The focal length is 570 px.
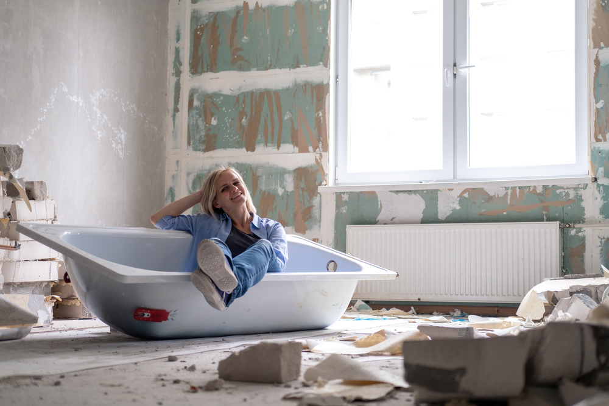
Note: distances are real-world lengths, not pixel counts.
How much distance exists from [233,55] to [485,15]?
1.90 meters

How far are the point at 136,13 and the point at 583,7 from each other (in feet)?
10.2

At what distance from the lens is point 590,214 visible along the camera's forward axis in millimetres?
3500

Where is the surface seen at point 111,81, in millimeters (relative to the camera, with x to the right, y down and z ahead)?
(-1347, -847, 3953)

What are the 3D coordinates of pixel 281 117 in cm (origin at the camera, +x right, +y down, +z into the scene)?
(-17, -65, 429)

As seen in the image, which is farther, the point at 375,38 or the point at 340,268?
the point at 375,38

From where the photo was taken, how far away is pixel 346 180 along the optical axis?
165 inches

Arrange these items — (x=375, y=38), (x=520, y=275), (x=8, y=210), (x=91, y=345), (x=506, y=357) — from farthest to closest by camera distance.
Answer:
1. (x=375, y=38)
2. (x=520, y=275)
3. (x=8, y=210)
4. (x=91, y=345)
5. (x=506, y=357)

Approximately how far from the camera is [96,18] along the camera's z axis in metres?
3.83

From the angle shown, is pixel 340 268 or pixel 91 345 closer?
pixel 91 345

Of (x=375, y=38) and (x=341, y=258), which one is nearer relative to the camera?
(x=341, y=258)

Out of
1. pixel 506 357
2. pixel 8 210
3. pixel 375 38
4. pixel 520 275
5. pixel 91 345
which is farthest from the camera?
pixel 375 38

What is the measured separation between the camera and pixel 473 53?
12.9ft

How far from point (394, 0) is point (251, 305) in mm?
2791

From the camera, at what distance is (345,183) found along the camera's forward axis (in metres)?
4.20

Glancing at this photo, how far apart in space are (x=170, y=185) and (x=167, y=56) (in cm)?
106

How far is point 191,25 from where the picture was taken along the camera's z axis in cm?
462

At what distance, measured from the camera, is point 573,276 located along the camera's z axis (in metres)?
3.11

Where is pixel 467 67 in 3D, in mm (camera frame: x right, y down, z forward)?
(1121, -935, 3895)

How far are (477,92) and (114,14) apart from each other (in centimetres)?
261

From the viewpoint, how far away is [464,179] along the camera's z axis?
3.89 metres

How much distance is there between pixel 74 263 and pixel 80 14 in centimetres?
226

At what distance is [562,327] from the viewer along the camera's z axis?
102 centimetres
